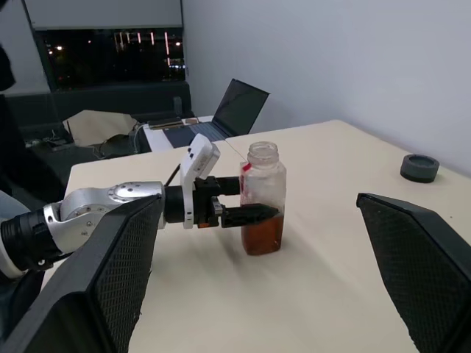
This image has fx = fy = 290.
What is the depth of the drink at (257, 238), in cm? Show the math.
Physical size ≈ 5.6 cm
Opposite edges: (242, 244), (282, 231)
Size in pixels = √((282 − 242)² + (244 − 231)²) = 42 px
Depth = focal length × physical size / size in pixels = 290 × 5.6 / 42 = 38.7 cm
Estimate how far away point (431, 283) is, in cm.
6.6
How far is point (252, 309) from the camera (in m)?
0.330
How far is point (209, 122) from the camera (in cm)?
106.8
